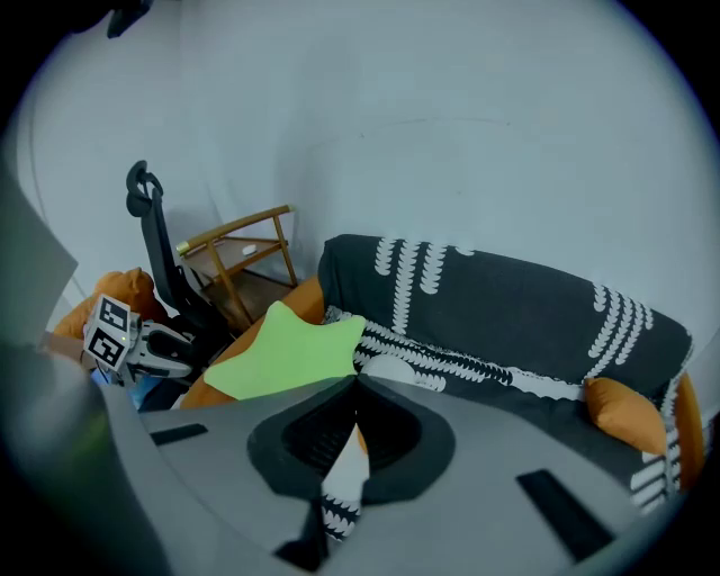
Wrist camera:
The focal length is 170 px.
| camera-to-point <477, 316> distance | 14.8 inches |
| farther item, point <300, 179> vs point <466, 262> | Point <300, 179> |
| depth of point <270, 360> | 11.7 inches |
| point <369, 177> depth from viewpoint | 15.2 inches |
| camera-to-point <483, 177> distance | 10.6 inches |
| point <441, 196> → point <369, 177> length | 7.3 inches |
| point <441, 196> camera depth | 13.3 inches |
